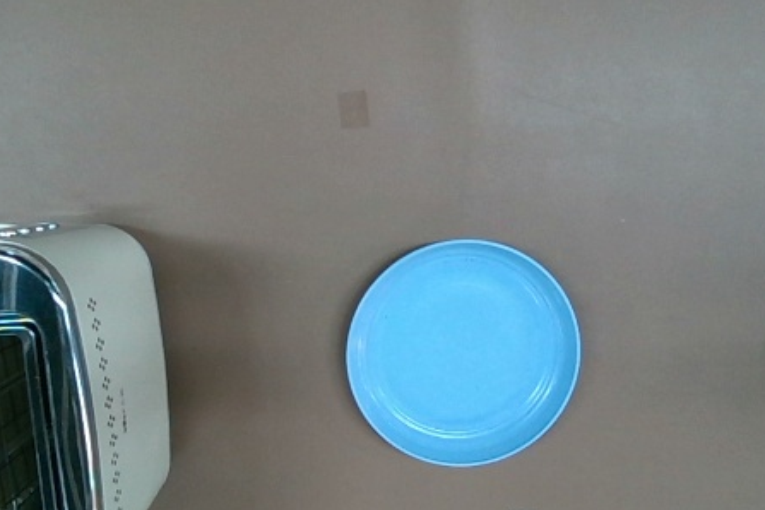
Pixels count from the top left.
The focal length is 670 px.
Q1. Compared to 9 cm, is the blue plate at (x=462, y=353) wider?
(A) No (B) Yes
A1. (B) Yes

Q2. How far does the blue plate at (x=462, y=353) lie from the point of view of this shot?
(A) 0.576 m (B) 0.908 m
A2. (A) 0.576 m

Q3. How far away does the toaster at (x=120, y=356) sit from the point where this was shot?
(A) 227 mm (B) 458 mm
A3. (B) 458 mm

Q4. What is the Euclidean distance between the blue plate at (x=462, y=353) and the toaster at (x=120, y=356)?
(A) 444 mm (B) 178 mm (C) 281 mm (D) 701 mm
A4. (C) 281 mm

